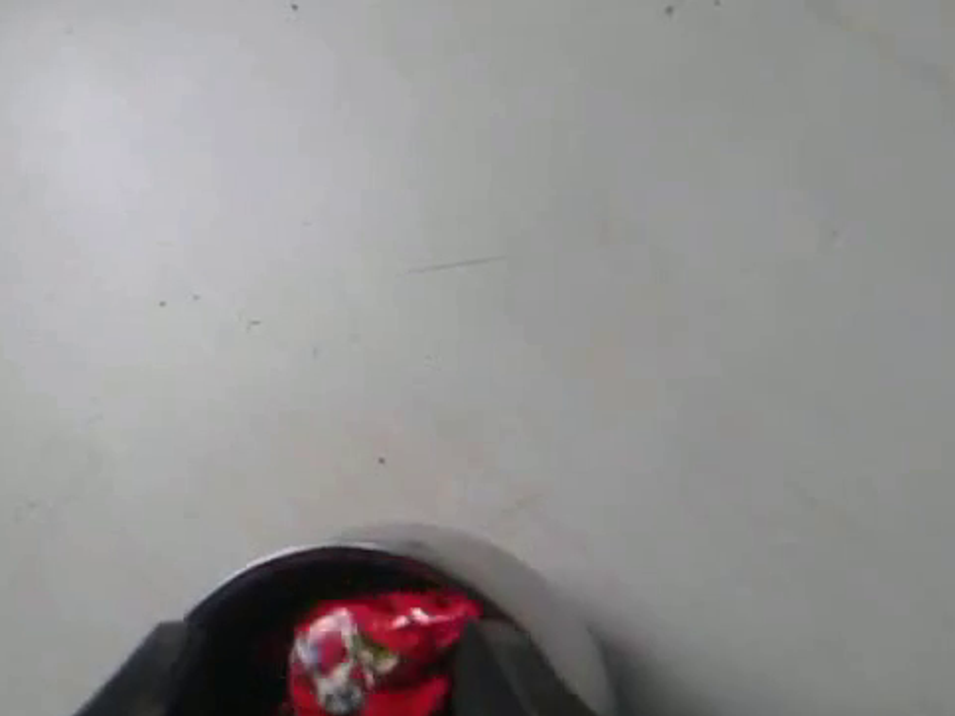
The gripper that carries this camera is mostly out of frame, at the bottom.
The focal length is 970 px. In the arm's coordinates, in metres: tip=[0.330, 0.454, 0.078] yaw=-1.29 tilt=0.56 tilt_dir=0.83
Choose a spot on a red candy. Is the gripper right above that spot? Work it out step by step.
Red candy: pixel (371, 661)
Where the gripper would land: (374, 671)
Error right in the picture ~ -0.001 m
Error up in the picture ~ 0.001 m
Picture right, in the arm's axes = (cos(yaw), sin(yaw)) = (cos(-1.29), sin(-1.29)) = (0.277, -0.961)
Picture up, in the arm's axes = (-sin(yaw), cos(yaw)) = (0.961, 0.277)
Move = error right * picture right + error up * picture up = -0.001 * (0.277, -0.961) + 0.001 * (0.961, 0.277) = (0.001, 0.001) m
New position = tip + move = (0.330, 0.454) + (0.001, 0.001) = (0.331, 0.455) m
Distance to move = sqrt(0.001**2 + 0.001**2) = 0.001 m
Lined up (within 0.02 m)? 0.001 < 0.02, so yes
